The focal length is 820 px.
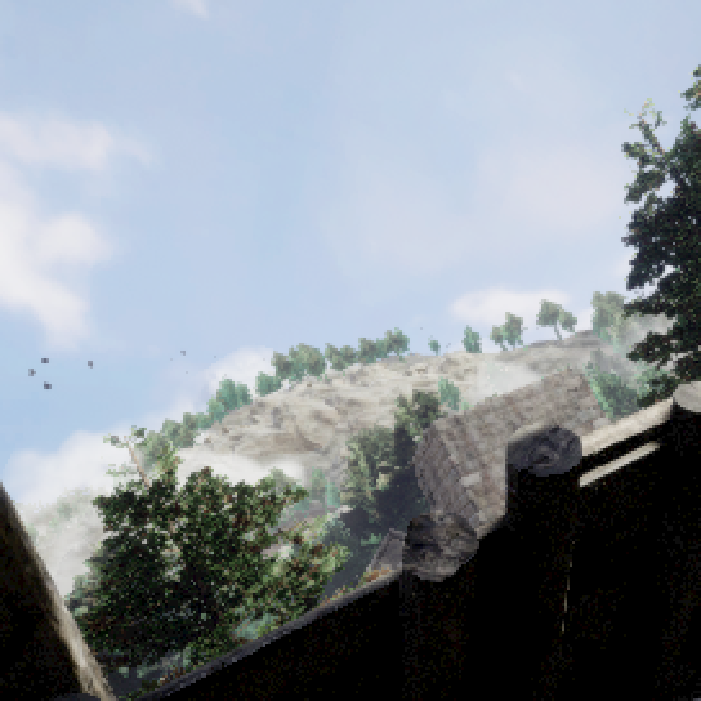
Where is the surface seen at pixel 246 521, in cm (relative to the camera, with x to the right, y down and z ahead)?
(-173, 314, 1532)

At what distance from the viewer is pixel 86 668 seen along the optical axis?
2.82 metres

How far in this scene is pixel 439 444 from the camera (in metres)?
27.3

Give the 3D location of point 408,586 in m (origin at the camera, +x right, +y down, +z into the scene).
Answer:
(0.21, 0.82, 2.79)

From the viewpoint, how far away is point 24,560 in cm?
252

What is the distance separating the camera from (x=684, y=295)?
17166 mm

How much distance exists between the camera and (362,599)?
291cm

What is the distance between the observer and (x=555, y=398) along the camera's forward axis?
28294mm

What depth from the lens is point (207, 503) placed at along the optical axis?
49.7 ft

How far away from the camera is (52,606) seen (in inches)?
104

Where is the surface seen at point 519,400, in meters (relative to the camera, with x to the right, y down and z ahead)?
(5.98, 1.79, 28.09)

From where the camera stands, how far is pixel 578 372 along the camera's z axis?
28.8m
